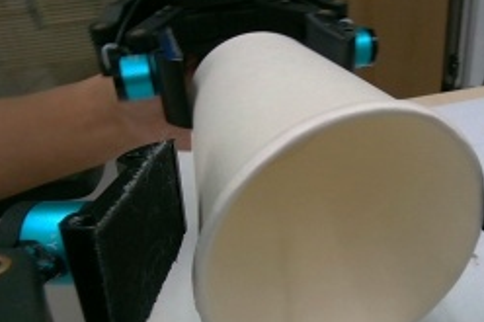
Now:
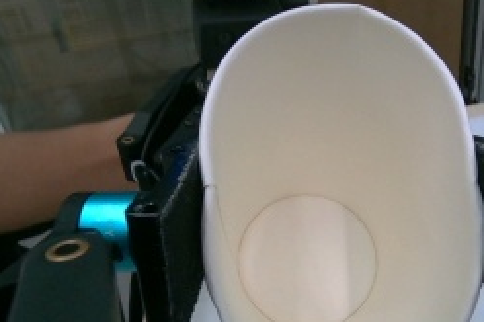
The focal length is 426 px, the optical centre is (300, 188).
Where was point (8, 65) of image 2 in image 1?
out of view
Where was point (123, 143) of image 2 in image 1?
moved
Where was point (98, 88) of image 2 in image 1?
[77, 69]
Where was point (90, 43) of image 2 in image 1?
[68, 21]
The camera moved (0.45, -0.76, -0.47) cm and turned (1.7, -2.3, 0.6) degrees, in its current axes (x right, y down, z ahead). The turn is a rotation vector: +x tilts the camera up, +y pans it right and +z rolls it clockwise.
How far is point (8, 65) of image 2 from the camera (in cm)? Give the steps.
In image 1: out of view, so can't triangulate
Depth by eye ≈ 176.5 cm
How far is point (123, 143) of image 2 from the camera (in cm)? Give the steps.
In image 1: it moved, so can't triangulate
Depth by eye ≈ 17.9 cm
